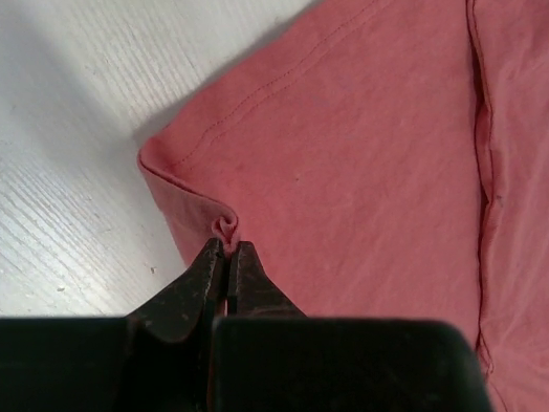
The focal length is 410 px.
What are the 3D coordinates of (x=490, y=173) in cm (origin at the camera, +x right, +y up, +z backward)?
(14.6, 2.2, -28.6)

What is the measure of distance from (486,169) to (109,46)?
0.248 m

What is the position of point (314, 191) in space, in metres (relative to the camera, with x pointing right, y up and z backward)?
(0.022, 0.008, -0.230)

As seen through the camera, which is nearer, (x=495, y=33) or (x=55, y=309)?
(x=55, y=309)

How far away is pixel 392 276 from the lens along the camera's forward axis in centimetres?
29.7

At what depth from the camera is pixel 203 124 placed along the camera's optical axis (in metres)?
0.182

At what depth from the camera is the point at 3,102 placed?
14.2 cm

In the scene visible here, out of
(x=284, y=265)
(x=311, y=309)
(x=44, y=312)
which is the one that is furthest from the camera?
(x=311, y=309)

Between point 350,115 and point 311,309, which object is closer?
point 350,115

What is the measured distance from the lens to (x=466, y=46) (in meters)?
0.238

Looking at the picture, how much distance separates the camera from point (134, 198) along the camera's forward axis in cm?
18.2

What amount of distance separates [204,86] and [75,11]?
0.186 feet

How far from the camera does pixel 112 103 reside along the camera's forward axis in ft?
0.528

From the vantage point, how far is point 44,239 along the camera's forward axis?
17.0cm

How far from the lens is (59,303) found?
0.185 metres

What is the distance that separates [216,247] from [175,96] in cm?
7.6

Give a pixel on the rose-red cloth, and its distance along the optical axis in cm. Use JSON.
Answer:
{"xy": [370, 157], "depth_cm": 24.0}

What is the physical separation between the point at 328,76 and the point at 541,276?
0.327 m
